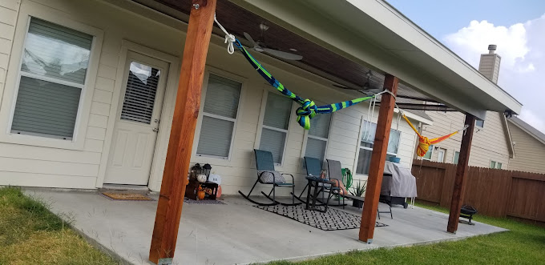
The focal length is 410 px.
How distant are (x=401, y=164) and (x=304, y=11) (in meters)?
7.64

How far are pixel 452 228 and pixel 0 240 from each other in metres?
6.03

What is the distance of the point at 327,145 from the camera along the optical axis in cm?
818

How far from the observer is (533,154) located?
19.4m

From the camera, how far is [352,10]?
3598 mm

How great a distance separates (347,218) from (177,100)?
4.11m

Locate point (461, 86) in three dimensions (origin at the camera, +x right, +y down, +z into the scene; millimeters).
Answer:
(2499, -615, 5457)

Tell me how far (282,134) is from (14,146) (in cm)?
413

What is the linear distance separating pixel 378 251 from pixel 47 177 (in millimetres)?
3663

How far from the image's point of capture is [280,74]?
6.77 meters

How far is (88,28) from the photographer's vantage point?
460 centimetres

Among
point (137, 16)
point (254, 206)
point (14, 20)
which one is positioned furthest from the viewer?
point (254, 206)

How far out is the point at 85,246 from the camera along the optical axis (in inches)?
117

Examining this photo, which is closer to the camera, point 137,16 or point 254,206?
point 137,16

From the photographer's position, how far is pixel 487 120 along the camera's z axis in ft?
55.4

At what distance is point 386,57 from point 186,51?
2.57m

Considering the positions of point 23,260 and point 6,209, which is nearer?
point 23,260

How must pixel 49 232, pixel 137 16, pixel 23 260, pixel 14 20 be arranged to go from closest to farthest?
pixel 23 260, pixel 49 232, pixel 14 20, pixel 137 16

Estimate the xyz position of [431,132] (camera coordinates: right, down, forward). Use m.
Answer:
(5.20, 0.00, 13.48)

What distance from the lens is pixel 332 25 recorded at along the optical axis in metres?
3.98

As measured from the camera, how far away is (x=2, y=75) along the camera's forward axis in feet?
13.4

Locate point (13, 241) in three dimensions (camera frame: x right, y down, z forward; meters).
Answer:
(-1.85, 0.78, 2.94)
